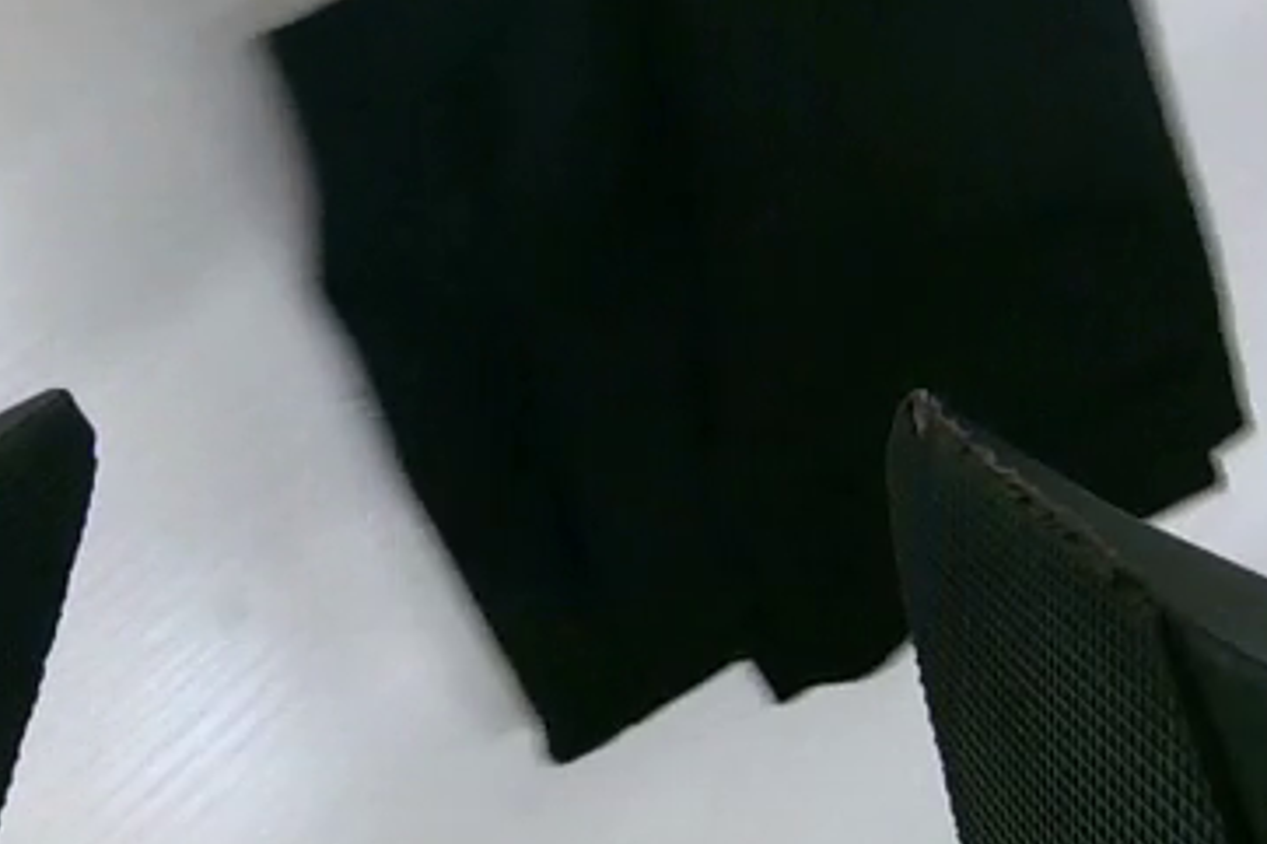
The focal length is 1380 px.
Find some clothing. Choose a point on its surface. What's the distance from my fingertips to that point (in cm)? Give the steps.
Where the fingertips would meet: pixel (479, 415), depth ≈ 14.9 cm
Clothing: pixel (764, 134), depth ≈ 27.4 cm
Forward = object depth - fingertip depth = 27.4 - 14.9 = 12.5 cm
Right of the fingertips ≈ 5.2 cm
Down from the fingertips ≈ -4.2 cm
Total distance = √(forward² + right² + down²) = √(12.5² + 5.2² + (-4.2)²) = 14.2 cm
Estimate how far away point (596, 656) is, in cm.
29.4
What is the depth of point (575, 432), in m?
0.281
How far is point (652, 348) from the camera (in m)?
0.282
